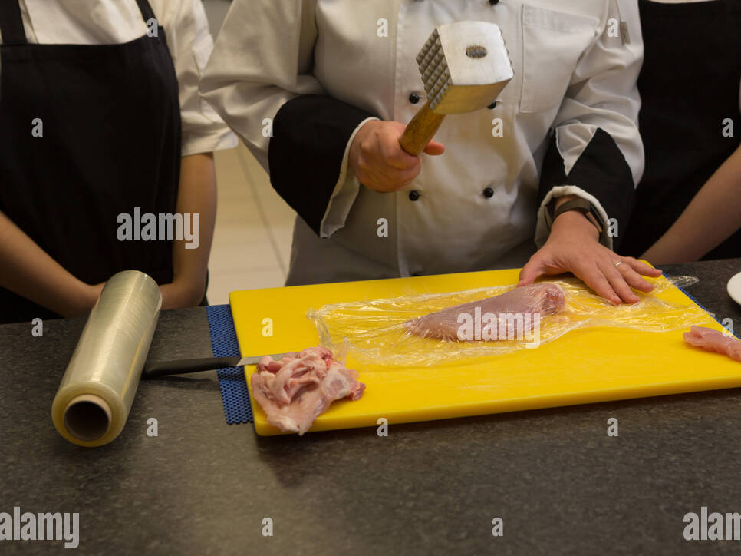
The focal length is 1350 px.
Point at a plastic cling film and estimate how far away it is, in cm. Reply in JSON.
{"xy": [491, 335], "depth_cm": 126.5}
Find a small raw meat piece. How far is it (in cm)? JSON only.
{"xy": [495, 306], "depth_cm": 128.4}
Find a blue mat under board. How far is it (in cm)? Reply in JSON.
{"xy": [230, 372], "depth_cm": 124.2}
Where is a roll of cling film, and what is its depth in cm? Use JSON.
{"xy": [108, 362], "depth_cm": 114.4}
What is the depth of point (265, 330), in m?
1.298
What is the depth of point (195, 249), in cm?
165.8
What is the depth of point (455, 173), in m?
1.453
